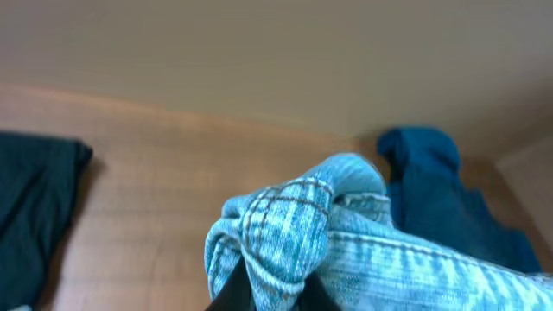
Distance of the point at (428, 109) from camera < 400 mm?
no
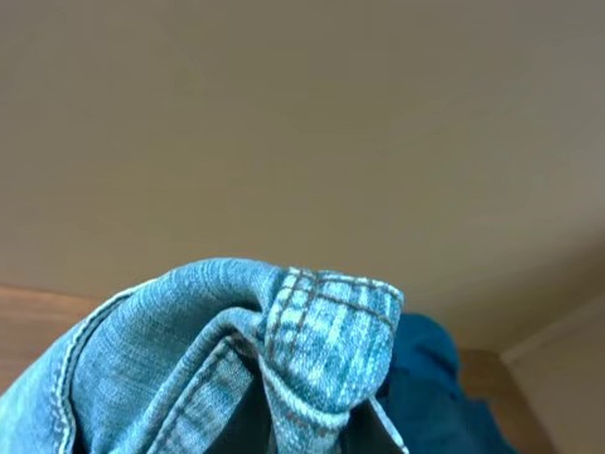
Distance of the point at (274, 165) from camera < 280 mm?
no
